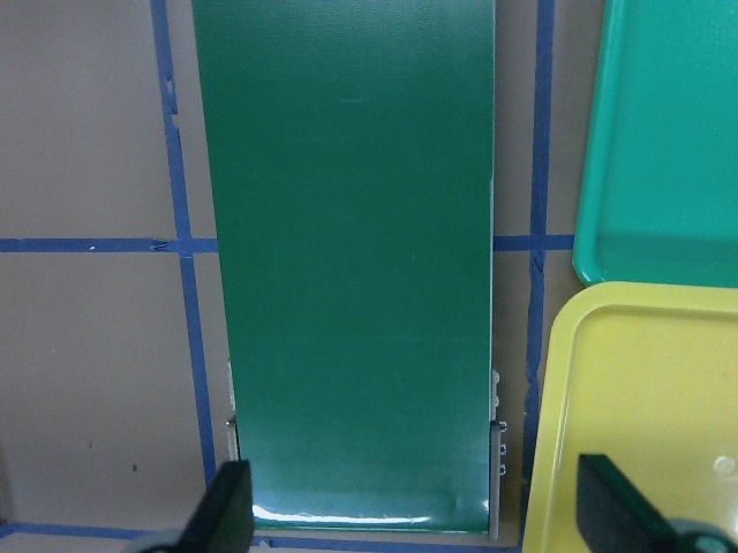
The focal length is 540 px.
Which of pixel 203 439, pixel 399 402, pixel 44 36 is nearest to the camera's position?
pixel 399 402

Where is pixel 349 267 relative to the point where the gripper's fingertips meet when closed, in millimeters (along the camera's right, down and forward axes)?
(-23, -62, 131)

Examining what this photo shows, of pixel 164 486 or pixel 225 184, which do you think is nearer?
pixel 225 184

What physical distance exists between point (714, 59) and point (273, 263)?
280 millimetres

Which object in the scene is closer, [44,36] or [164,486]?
[44,36]

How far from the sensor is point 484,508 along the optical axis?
0.318 metres

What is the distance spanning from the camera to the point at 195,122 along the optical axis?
350mm

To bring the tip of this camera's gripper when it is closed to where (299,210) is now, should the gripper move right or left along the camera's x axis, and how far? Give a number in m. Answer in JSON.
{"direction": "left", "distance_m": 0.050}

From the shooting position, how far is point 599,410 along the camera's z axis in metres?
0.368

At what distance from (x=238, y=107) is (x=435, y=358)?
170 mm

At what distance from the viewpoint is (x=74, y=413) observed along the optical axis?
1.350 ft

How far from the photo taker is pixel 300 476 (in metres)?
0.323

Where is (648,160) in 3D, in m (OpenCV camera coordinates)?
(0.169, -0.071, 0.326)

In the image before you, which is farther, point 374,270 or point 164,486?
point 164,486

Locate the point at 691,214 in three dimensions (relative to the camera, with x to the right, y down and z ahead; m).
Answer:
(0.198, -0.038, 0.331)

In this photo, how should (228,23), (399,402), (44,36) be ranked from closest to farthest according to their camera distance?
(228,23) → (399,402) → (44,36)

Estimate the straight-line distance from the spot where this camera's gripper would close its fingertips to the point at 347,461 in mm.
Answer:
169

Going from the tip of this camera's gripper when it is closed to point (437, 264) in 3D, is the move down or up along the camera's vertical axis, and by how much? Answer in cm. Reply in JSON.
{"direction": "up", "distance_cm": 6.4}

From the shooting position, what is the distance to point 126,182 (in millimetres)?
365

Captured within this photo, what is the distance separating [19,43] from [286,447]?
1.033 ft

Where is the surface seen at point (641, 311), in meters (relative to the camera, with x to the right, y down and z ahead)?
(0.175, 0.023, 0.348)

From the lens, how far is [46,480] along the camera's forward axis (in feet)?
1.411

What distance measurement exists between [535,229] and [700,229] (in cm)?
10.0

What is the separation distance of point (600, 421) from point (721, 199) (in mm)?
163

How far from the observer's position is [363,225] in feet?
0.936

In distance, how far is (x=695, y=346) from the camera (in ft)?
1.150

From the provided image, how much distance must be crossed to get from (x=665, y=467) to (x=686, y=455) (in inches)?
0.63
